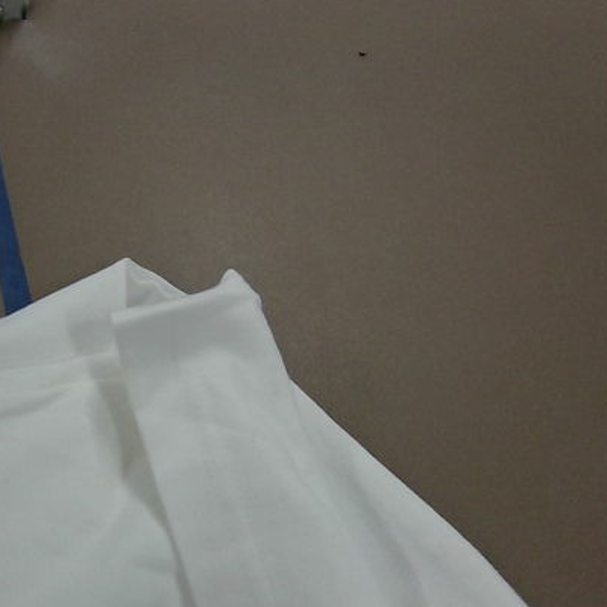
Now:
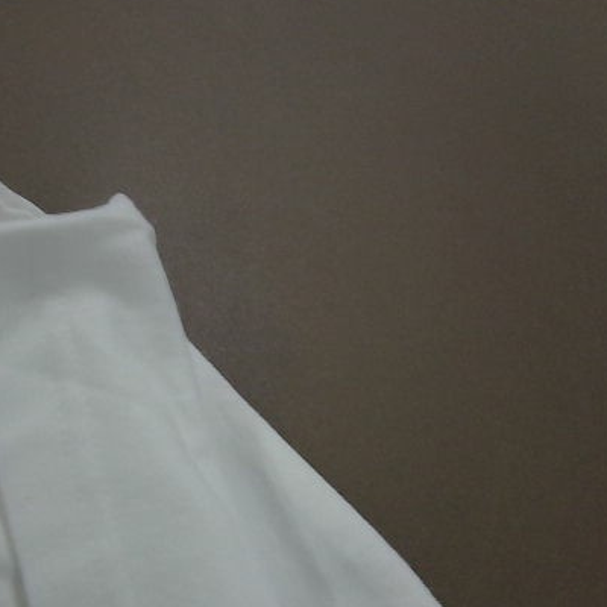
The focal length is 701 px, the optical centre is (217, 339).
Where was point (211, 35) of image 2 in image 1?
[284, 103]
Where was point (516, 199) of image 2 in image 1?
[563, 226]
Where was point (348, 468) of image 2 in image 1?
[426, 474]
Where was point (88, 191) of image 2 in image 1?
[195, 256]
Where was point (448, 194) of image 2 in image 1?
[501, 228]
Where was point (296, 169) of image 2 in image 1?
[365, 218]
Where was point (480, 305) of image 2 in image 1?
[533, 327]
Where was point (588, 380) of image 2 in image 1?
out of view
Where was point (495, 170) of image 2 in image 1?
[543, 201]
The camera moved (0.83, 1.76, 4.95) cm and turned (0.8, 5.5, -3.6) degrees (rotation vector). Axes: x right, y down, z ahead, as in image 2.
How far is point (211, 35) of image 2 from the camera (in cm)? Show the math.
Match in image 1: (284, 103)
Lens distortion: small
With the camera's turn undone = (284, 103) rotated by (-0.8, -5.5, 3.6) degrees = (231, 118)
Shift in y = 118 - 35 = 83 px
Pixels from centre = 118 - 339 = -221 px
Depth = (focal length · move down - pixels from centre · move ahead) / shift = (701 · 1.76 - (-221) · 4.95) / 83 = (1233.76 - (-1093.95)) / 83 = 2327.71 / 83 = 28.0 cm
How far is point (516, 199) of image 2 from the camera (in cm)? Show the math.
Match in image 1: (563, 226)
Lens distortion: small
With the camera's turn undone = (563, 226) rotated by (-0.8, -5.5, 3.6) degrees = (488, 259)
Shift in y = 259 - 199 = 60 px
Pixels from centre = 259 - 339 = -80 px
Depth = (focal length · move down - pixels from centre · move ahead) / shift = (701 · 1.76 - (-80) · 4.95) / 60 = (1233.76 - (-396)) / 60 = 1629.76 / 60 = 27.2 cm
